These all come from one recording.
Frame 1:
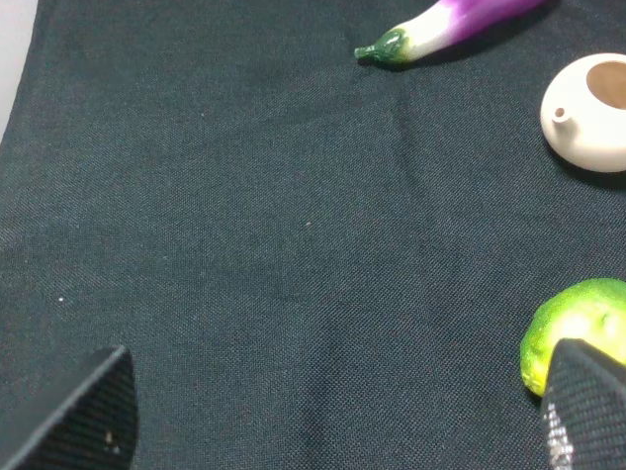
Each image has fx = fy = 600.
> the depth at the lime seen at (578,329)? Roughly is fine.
32cm.
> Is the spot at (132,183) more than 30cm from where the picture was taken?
Yes.
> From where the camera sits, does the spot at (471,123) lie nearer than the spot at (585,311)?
No.
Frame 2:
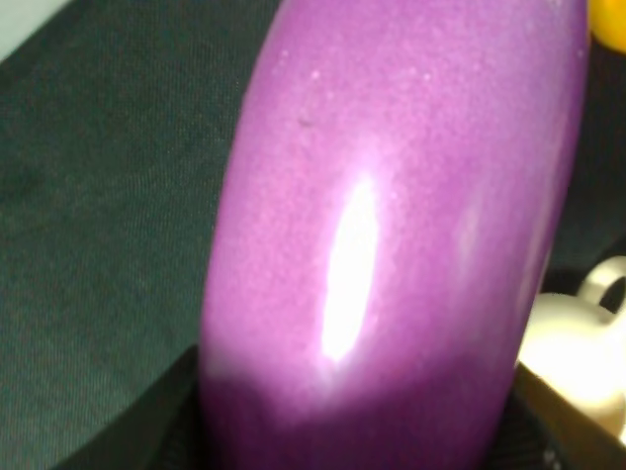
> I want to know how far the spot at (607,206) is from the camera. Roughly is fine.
29cm.
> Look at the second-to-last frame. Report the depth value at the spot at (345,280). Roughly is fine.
40cm.
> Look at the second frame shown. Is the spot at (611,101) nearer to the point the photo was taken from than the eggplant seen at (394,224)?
No.
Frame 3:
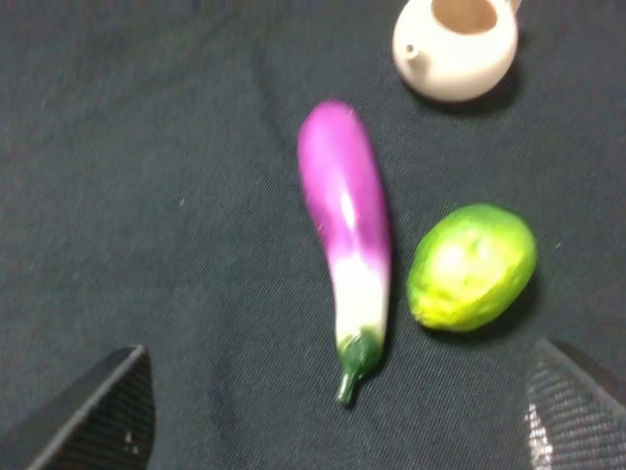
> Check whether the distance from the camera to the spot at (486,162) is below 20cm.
No.
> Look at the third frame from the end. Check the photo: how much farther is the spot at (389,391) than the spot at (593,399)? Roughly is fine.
26cm.
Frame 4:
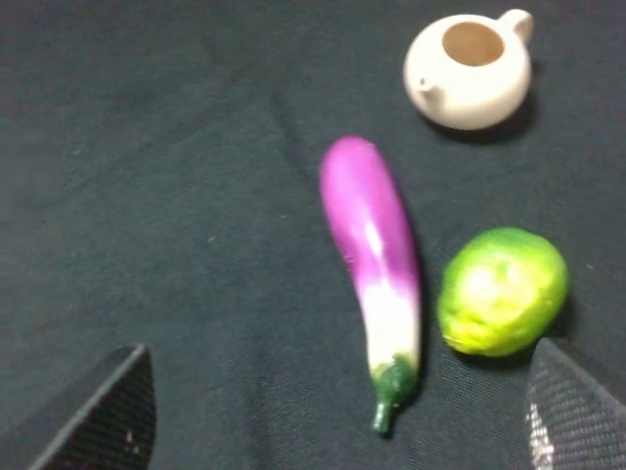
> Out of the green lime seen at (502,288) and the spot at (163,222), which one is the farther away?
The spot at (163,222).
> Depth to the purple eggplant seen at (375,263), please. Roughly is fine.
36cm.
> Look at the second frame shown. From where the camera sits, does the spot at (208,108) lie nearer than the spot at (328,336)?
No.
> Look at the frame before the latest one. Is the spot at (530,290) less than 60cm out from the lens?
Yes.
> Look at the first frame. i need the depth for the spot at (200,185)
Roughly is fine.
44cm.
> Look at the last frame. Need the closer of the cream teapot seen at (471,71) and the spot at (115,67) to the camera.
The cream teapot seen at (471,71).
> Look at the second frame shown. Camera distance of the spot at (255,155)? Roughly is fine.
8cm.
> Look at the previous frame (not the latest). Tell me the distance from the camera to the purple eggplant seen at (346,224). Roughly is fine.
36cm.
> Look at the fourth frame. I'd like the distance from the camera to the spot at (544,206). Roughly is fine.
42cm.
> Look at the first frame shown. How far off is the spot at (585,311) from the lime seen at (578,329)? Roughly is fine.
1cm.
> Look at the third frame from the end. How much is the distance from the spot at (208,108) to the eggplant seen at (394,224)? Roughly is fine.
24cm.
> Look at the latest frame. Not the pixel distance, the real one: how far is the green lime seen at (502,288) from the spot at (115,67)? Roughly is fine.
36cm.
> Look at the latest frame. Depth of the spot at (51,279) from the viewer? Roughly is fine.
40cm.
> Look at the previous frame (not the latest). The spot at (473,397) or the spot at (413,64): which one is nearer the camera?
The spot at (473,397).
